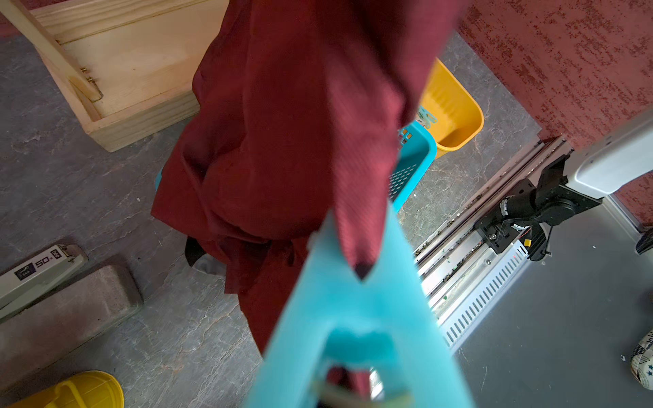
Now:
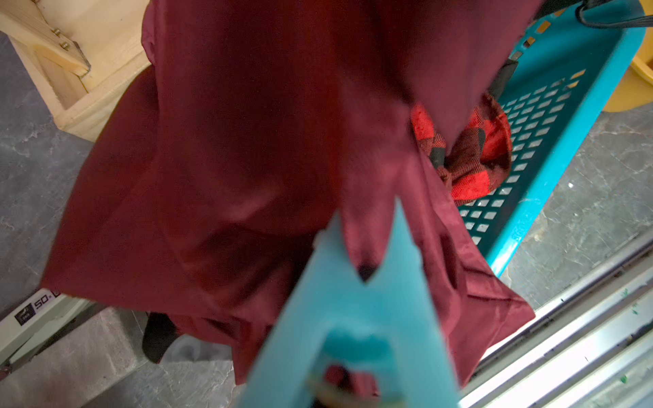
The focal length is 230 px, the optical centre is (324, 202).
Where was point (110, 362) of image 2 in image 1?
[105, 307]
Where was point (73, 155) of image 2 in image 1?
[75, 156]
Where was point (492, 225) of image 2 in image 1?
hidden
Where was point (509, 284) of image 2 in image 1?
hidden
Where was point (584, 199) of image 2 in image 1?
[421, 203]
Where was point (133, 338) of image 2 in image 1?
[126, 289]
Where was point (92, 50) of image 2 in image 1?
[105, 85]
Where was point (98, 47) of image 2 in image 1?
[111, 84]
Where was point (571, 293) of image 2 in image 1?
[419, 253]
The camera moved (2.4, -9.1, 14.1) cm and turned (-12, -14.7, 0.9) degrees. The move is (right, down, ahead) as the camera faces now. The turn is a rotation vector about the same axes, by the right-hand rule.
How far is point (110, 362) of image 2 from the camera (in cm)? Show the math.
Same point in image 1: (105, 307)
Lens distortion: small, but non-square pixels can throw off triangulation
Depth ≈ 22.8 cm
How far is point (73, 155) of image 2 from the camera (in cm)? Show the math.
Same point in image 1: (75, 156)
Lens distortion: small
Corrected for the turn = (75, 156) rotated by (12, 14.7, -0.9) degrees = (167, 121)
Shift in x = 167 - 73 = 94 px
Pixels from centre = 167 - 324 = -157 px
Depth = (focal length * move right - pixels from centre * move ahead) / shift = (230 * 2.4 - (-157) * 14.1) / 94 = (552 - (-2213.7)) / 94 = 2765.7 / 94 = 29.4 cm
